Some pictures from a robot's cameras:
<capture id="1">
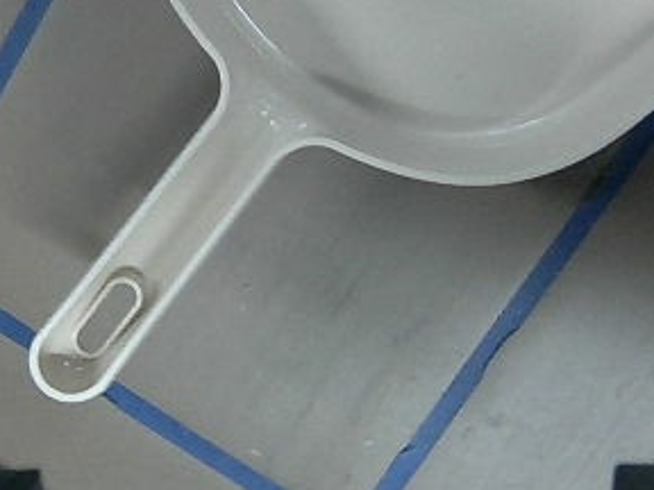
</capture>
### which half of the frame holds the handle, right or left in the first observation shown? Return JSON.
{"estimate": "left"}

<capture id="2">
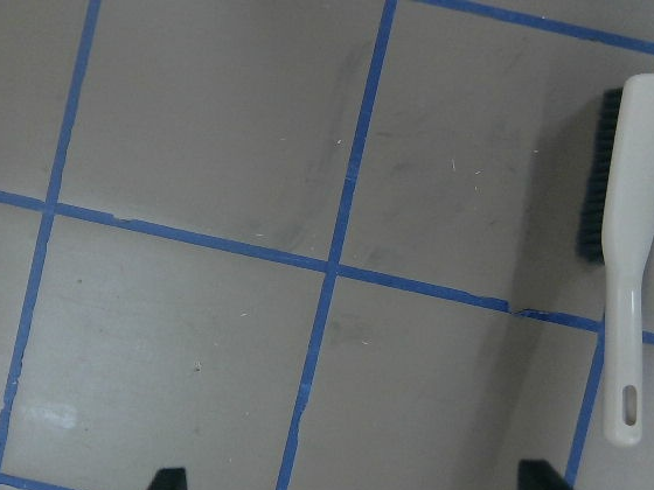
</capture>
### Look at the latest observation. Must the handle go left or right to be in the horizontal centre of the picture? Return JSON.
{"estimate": "left"}

